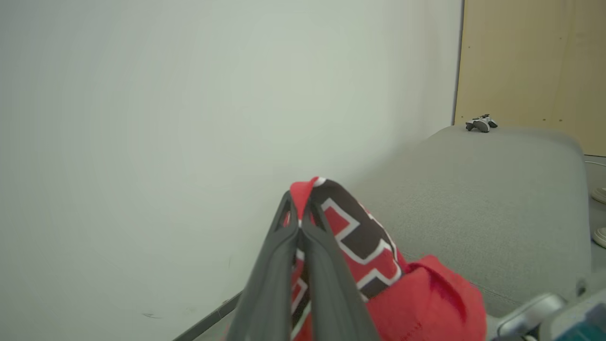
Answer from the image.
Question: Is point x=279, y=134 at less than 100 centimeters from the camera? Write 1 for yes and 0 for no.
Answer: 1

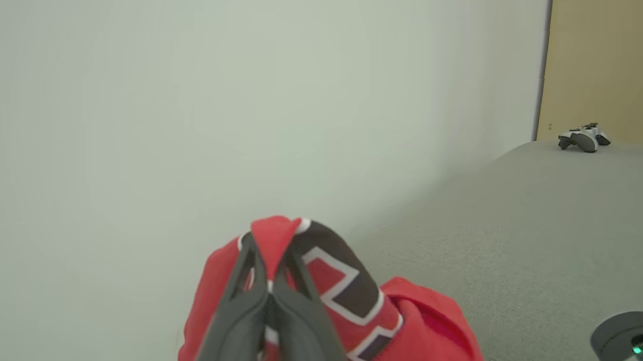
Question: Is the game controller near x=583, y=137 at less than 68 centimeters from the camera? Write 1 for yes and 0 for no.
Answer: 0

